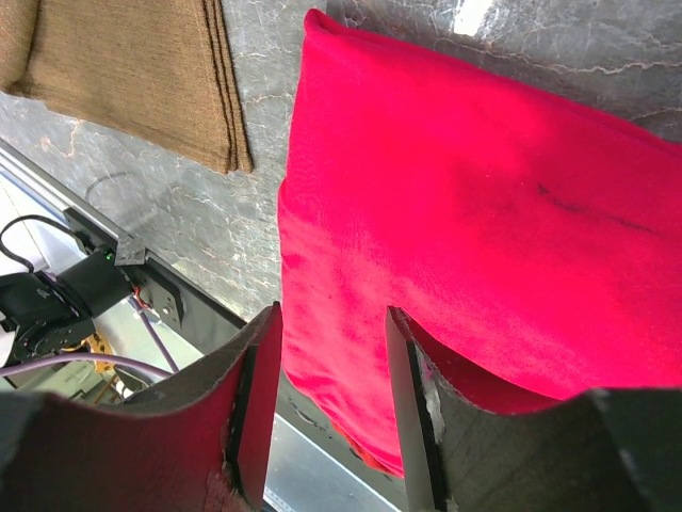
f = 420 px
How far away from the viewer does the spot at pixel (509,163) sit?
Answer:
Approximately 140mm
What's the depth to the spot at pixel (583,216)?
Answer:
Approximately 133mm
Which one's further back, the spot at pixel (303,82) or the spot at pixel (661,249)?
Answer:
The spot at pixel (303,82)
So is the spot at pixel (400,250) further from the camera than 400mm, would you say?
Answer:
No
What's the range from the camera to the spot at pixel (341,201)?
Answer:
Approximately 185mm
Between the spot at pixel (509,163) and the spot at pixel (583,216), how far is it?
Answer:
Approximately 29mm
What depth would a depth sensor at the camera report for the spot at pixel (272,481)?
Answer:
Approximately 686mm
